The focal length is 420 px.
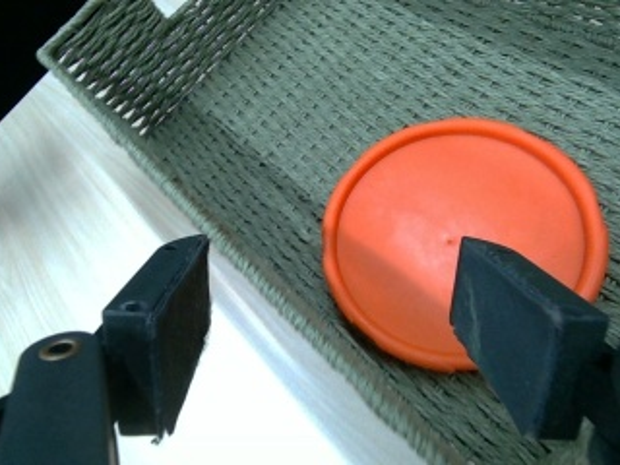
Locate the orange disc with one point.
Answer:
(460, 231)

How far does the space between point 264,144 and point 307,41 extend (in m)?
0.103

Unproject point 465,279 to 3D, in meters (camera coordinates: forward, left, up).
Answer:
(0.098, -0.035, -0.011)

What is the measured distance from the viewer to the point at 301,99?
0.340 m

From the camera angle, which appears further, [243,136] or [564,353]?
[243,136]

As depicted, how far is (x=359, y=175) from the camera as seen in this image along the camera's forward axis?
0.272 m

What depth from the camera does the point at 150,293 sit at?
7.2 centimetres

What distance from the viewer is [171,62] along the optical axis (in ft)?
1.142

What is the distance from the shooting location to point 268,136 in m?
0.337

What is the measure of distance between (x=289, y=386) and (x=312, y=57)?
26.0 cm

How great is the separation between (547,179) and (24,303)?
0.422 meters

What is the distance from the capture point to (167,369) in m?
0.072

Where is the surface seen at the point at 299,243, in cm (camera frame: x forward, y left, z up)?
(29.4, 0.8, -0.7)

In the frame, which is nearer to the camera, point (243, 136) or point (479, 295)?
point (479, 295)

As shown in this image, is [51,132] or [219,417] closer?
[219,417]

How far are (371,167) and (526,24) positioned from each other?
0.153m

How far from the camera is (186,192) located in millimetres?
194

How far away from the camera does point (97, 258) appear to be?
35.8cm
